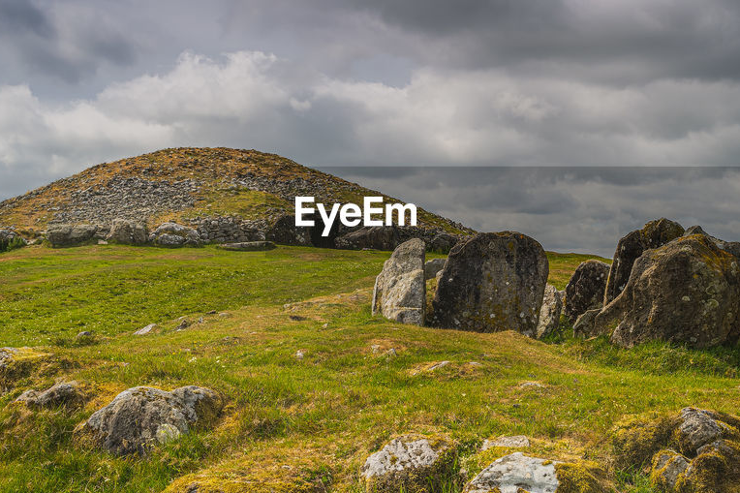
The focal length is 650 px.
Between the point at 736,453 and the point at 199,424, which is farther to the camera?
the point at 199,424

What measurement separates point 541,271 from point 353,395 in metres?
14.4

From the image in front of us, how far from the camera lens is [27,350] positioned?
2030 cm

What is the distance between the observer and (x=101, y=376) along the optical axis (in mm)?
17933

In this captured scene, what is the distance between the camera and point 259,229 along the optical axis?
249 feet

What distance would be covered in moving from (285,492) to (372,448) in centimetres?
210

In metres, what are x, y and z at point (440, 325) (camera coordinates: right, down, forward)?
(3.17, 3.49, 28.81)

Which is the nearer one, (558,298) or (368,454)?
(368,454)

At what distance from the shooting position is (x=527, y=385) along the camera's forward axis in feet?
54.8

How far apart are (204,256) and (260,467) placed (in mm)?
51704

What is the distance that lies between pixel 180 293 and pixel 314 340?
75.6ft

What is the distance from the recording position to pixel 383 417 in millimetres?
14781

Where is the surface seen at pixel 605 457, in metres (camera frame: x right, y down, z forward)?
(4.28, 3.83, 11.60)

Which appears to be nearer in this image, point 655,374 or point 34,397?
point 34,397

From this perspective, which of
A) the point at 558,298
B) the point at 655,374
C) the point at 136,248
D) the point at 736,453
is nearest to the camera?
the point at 736,453

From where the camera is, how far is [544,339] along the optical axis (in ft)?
90.6

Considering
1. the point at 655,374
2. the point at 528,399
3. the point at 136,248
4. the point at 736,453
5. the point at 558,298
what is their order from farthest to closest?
the point at 136,248 → the point at 558,298 → the point at 655,374 → the point at 528,399 → the point at 736,453

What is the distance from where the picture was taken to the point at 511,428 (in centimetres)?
1365

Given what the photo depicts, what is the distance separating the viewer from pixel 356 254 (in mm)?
66494

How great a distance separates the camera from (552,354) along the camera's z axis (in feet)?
76.4

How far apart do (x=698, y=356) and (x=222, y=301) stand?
29.3m

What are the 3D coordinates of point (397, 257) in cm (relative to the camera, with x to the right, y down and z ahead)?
(143, 51, 3172)

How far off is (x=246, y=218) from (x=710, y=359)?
211ft
